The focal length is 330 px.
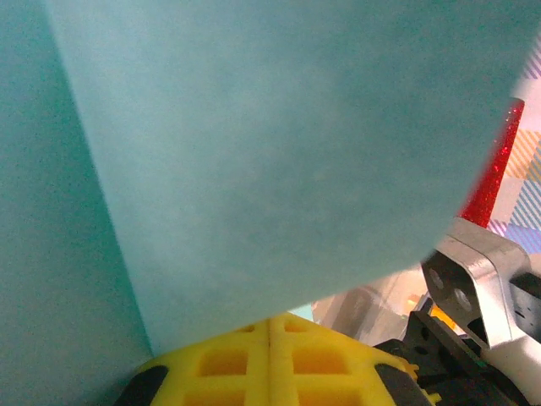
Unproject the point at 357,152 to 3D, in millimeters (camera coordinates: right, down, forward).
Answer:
(19, -11, 69)

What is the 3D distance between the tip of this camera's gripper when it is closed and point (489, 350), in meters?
0.12

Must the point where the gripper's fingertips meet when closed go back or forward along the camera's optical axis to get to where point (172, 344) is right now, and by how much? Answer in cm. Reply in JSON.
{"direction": "back", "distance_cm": 2.2}

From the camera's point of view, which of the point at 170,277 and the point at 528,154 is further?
the point at 528,154

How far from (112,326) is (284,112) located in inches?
1.97

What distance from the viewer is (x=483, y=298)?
4.75 inches

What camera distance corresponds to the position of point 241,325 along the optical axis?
3.11 inches

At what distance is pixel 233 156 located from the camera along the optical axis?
0.06 meters

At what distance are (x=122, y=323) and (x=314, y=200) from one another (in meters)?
0.04

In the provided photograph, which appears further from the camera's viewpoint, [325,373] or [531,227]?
[531,227]

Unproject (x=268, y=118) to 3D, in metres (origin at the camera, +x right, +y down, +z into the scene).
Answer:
(0.000, -0.015, 0.060)

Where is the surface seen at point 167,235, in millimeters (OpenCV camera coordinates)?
(-18, 6, 62)

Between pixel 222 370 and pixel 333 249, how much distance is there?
36 mm

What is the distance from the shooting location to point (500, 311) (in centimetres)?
12.2

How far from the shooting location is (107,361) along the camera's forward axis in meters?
0.06

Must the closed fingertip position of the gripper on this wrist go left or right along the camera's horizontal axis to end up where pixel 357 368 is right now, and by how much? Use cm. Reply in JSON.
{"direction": "right", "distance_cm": 1.7}

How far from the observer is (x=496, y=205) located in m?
0.65

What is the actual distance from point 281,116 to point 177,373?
51 millimetres

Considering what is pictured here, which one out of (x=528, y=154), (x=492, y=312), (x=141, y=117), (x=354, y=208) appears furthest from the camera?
(x=528, y=154)

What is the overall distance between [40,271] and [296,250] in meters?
0.05

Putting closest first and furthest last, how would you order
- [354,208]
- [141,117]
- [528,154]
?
[141,117]
[354,208]
[528,154]

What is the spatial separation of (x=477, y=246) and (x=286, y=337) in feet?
0.31

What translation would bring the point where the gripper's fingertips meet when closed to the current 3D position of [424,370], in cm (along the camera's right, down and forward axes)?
(7.3, 4.2, 5.9)

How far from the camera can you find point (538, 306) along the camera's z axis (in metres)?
0.11

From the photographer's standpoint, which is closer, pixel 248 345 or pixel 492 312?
pixel 248 345

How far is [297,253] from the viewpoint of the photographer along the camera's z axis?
75 millimetres

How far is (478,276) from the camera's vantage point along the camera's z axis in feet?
0.39
